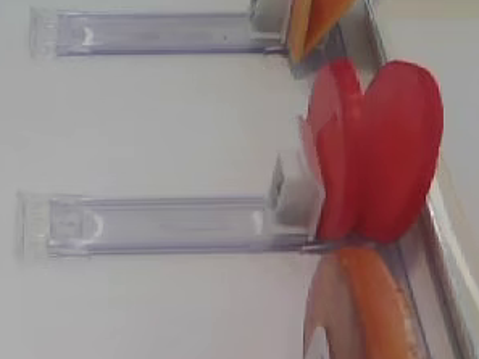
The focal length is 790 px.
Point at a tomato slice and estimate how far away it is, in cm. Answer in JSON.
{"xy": [402, 116], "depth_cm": 33.6}
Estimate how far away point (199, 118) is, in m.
0.44
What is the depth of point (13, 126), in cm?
43.3
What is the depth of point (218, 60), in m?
0.47
